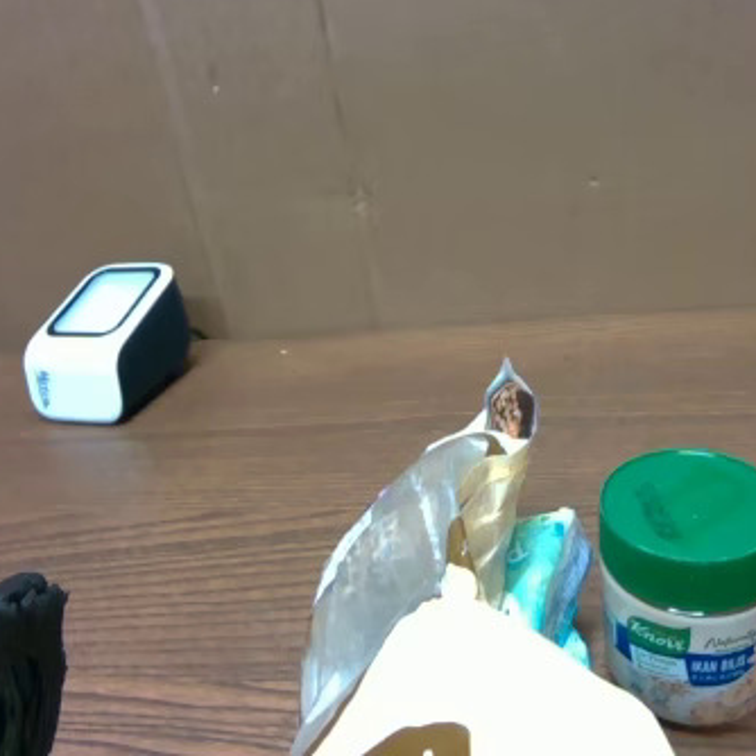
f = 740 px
Q: Report fingertip-to-jar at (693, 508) range.
A: 191 millimetres.
